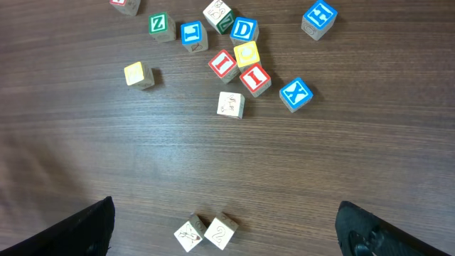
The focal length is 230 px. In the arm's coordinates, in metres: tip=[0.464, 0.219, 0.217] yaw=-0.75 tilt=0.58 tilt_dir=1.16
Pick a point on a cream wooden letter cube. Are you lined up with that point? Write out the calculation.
Cream wooden letter cube: at (223, 227)
Going straight down, the gripper lands at: (261, 171)
Error right in the picture ≈ -0.047 m
Error up in the picture ≈ -0.068 m
Picture right, in the arm's axes = (cos(yaw), sin(yaw)) = (cos(-0.75), sin(-0.75)) = (0.732, -0.682)
Picture up, in the arm's axes = (-sin(yaw), cos(yaw)) = (0.682, 0.732)
Move = error right × picture right + error up × picture up = -0.047 × (0.732, -0.682) + (-0.068) × (0.682, 0.732) = (-0.081, -0.018) m
New position = tip + move = (0.464, 0.219) + (-0.081, -0.018) = (0.383, 0.201) m
Length of the move = √((-0.081)² + (-0.018)²) = 0.083 m
Lined up (within 0.02 m)? 0.083 ≥ 0.02, so no
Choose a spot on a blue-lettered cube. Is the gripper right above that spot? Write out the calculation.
Blue-lettered cube: at (318, 20)
Going straight down, the gripper lands at: (261, 171)
Error right in the picture ≈ 0.074 m
Error up in the picture ≈ 0.188 m
Picture right, in the arm's axes = (cos(yaw), sin(yaw)) = (cos(-0.75), sin(-0.75)) = (0.732, -0.682)
Picture up, in the arm's axes = (-sin(yaw), cos(yaw)) = (0.682, 0.732)
Move = error right × picture right + error up × picture up = 0.074 × (0.732, -0.682) + 0.188 × (0.682, 0.732) = (0.182, 0.087) m
New position = tip + move = (0.464, 0.219) + (0.182, 0.087) = (0.646, 0.306) m
Length of the move = √(0.182² + 0.087²) = 0.202 m
Lined up (within 0.02 m)? 0.202 ≥ 0.02, so no
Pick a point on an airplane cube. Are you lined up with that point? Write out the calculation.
Airplane cube: at (195, 39)
Going straight down, the gripper lands at: (261, 171)
Error right in the picture ≈ -0.088 m
Error up in the picture ≈ 0.182 m
Picture right, in the arm's axes = (cos(yaw), sin(yaw)) = (cos(-0.75), sin(-0.75)) = (0.732, -0.682)
Picture up, in the arm's axes = (-sin(yaw), cos(yaw)) = (0.682, 0.732)
Move = error right × picture right + error up × picture up = -0.088 × (0.732, -0.682) + 0.182 × (0.682, 0.732) = (0.060, 0.193) m
New position = tip + move = (0.464, 0.219) + (0.060, 0.193) = (0.524, 0.412) m
Length of the move = √(0.060² + 0.193²) = 0.202 m
Lined up (within 0.02 m)? 0.202 ≥ 0.02, so no
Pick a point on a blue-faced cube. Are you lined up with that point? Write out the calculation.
Blue-faced cube: at (296, 94)
Going straight down, the gripper lands at: (261, 171)
Error right in the picture ≈ 0.045 m
Error up in the picture ≈ 0.095 m
Picture right, in the arm's axes = (cos(yaw), sin(yaw)) = (cos(-0.75), sin(-0.75)) = (0.732, -0.682)
Picture up, in the arm's axes = (-sin(yaw), cos(yaw)) = (0.682, 0.732)
Move = error right × picture right + error up × picture up = 0.045 × (0.732, -0.682) + 0.095 × (0.682, 0.732) = (0.098, 0.039) m
New position = tip + move = (0.464, 0.219) + (0.098, 0.039) = (0.562, 0.258) m
Length of the move = √(0.098² + 0.039²) = 0.105 m
Lined up (within 0.02 m)? 0.105 ≥ 0.02, so no
